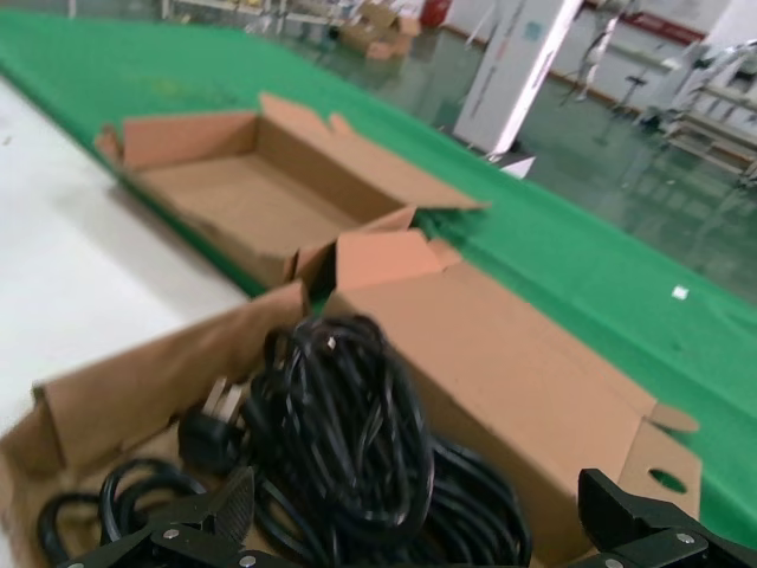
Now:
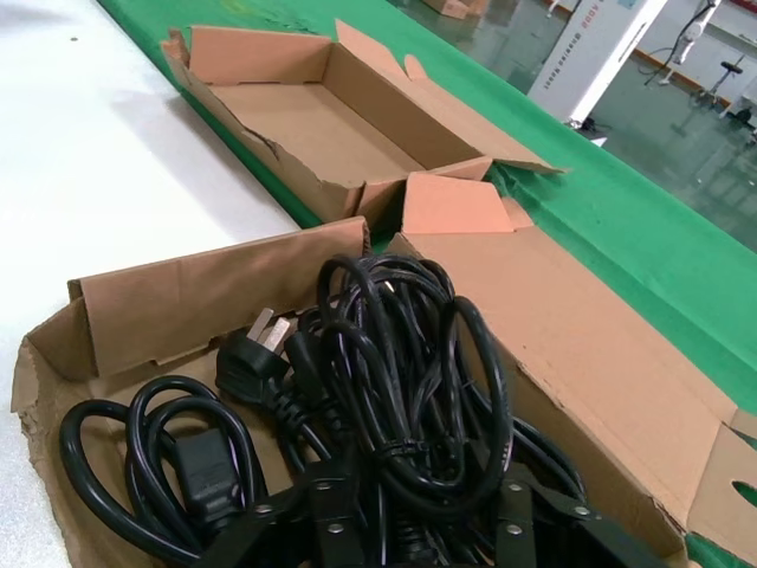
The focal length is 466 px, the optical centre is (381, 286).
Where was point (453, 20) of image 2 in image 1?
[379, 62]
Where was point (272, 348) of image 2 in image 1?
[228, 415]
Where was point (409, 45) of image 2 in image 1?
[335, 102]
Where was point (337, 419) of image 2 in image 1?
[293, 472]
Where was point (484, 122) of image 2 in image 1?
[409, 168]
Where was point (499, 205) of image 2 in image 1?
[426, 249]
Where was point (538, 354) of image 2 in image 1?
[470, 383]
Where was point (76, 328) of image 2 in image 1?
[42, 428]
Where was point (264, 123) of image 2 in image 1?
[201, 200]
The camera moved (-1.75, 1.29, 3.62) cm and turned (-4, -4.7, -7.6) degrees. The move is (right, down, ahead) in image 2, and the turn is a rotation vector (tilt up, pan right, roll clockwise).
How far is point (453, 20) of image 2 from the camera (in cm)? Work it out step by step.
Match in image 1: (379, 62)
Lens distortion: small
With the camera's turn undone = (379, 62) rotated by (4, 4.7, 7.6) degrees = (451, 24)
Disparity in y = 24 - 20 = 4 px, too small to triangulate
Depth ≈ 435.0 cm
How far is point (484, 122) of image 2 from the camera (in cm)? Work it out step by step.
Match in image 1: (409, 168)
Lens distortion: small
With the camera's turn undone = (409, 168) rotated by (4, 4.7, 7.6) degrees = (467, 139)
Disparity in x = 467 - 484 = -17 px
Pixels from centre = 467 - 381 = 86 px
Depth = (focal length × move right - pixels from centre × move ahead) / disparity = (466 × (-1.75) - 86 × 3.62) / (-17) = (-815.5 - 311.32) / (-17) = -1126.82 / (-17) = 66.3 cm
